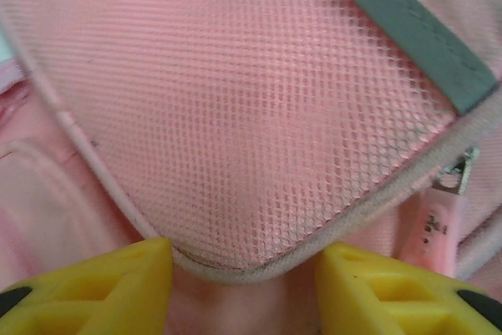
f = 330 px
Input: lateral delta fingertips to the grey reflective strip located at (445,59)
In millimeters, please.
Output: For the grey reflective strip located at (445,59): 48 mm to the right.
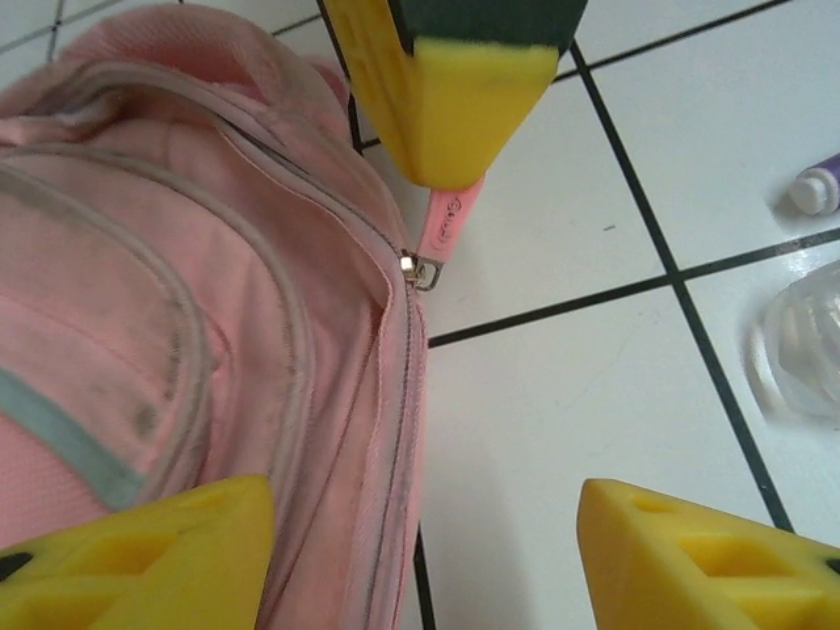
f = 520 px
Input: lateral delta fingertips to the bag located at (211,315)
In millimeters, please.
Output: For the bag located at (211,315): 64 mm to the left.
